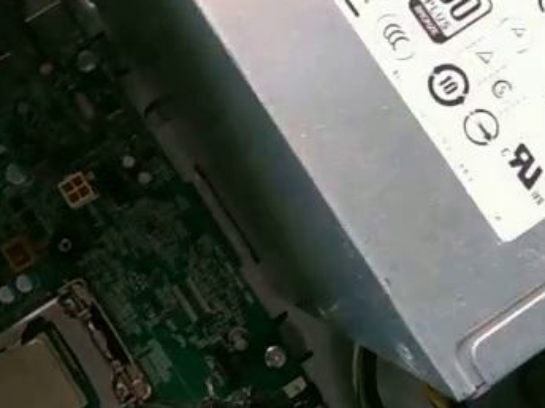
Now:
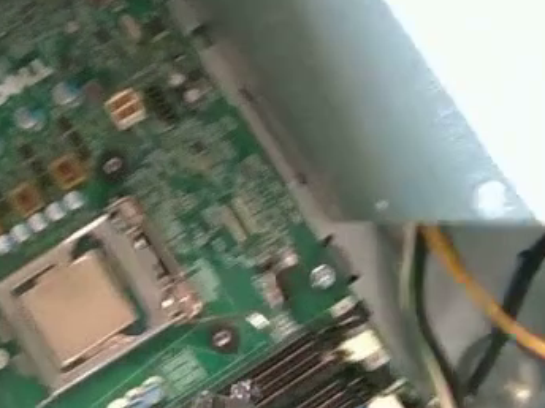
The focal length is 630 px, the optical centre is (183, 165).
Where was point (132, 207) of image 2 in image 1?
[83, 289]
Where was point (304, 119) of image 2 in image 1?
[251, 213]
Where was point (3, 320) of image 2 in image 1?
out of view
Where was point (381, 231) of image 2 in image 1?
hidden
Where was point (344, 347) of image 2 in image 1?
out of view
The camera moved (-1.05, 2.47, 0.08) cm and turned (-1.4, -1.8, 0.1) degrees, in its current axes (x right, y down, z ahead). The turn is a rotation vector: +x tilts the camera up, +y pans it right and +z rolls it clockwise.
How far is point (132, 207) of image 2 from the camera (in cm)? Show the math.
Same point in image 1: (83, 289)
Lens distortion: small
Corrected for the turn = (83, 289) rotated by (1.4, 1.8, -0.1) degrees = (104, 273)
Parallax in y = 273 - 207 = 66 px
Pixels from centre = 273 - 165 = 108 px
Depth = (focal length · move down - pixels from centre · move ahead) / parallax = (630 · 2.47 - 108 · 0.08) / 66 = (1556.1 - 8.64) / 66 = 1547.46 / 66 = 23.4 cm
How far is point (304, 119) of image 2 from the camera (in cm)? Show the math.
Same point in image 1: (251, 213)
Lens distortion: small
Corrected for the turn = (251, 213) rotated by (1.4, 1.8, -0.1) degrees = (271, 198)
Parallax in y = 198 - 119 = 79 px
Pixels from centre = 198 - 165 = 33 px
Depth = (focal length · move down - pixels from centre · move ahead) / parallax = (630 · 2.47 - 33 · 0.08) / 79 = (1556.1 - 2.64) / 79 = 1553.46 / 79 = 19.7 cm
